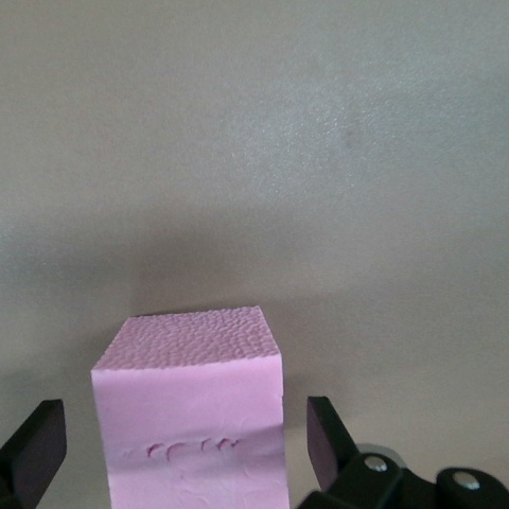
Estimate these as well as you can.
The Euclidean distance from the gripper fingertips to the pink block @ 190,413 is 1.4 inches.
